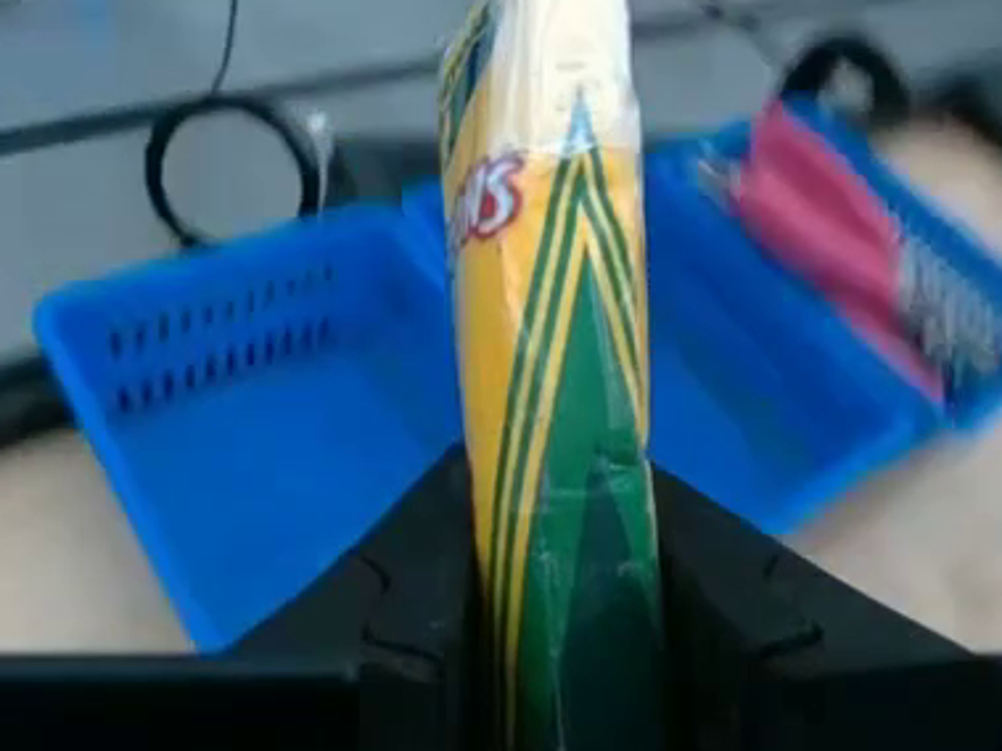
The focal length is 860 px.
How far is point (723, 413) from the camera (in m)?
0.33
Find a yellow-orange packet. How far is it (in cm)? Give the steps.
Position in the image: (556, 234)
Endpoints: (459, 347), (647, 338)
Apparent size = sqrt((647 - 459)^2 + (347 - 338)^2) = 188 px
Actual size: about 1.8 cm
Depth = focal length * actual size / apparent size = 860 * 1.8 / 188 = 8.2 cm
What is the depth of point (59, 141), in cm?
154.3
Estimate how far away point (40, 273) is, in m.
1.34
